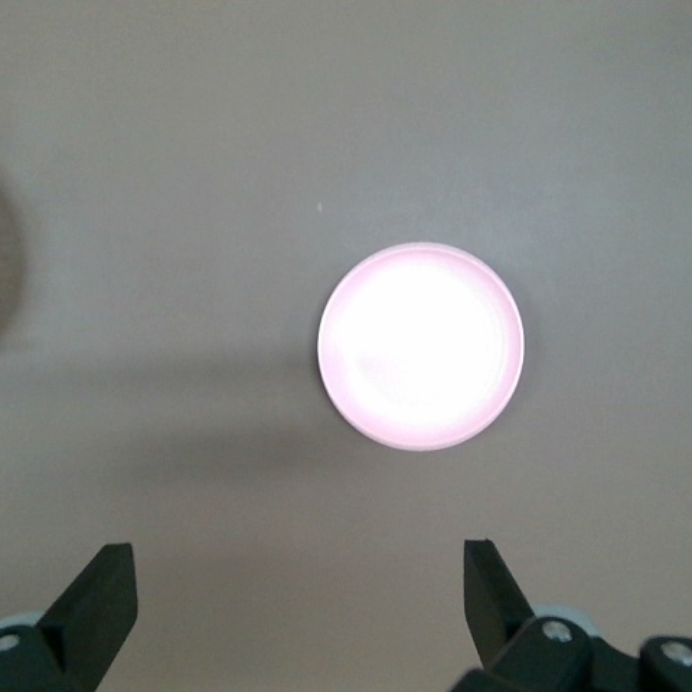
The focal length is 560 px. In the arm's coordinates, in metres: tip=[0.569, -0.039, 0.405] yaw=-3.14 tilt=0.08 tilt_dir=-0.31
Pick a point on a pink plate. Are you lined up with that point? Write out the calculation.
Pink plate: pixel (418, 348)
Going straight down, the gripper lands at: (352, 372)
Offset right in the image ≈ 0.065 m
Offset up in the image ≈ 0.023 m
Image right, in the arm's axes = (cos(yaw), sin(yaw)) = (cos(-3.14), sin(-3.14)) = (-1.000, -0.002)
Image up, in the arm's axes = (-sin(yaw), cos(yaw)) = (0.002, -1.000)
Move = offset right · image right + offset up · image up = 0.065 · (-1.000, -0.002) + 0.023 · (0.002, -1.000) = (-0.065, -0.023) m
Goal = tip + move = (0.569, -0.039) + (-0.065, -0.023) = (0.504, -0.062) m
Length of the move = √((-0.065)² + (-0.023)²) = 0.069 m
Lined up (within 0.02 m)? 0.069 ≥ 0.02, so no
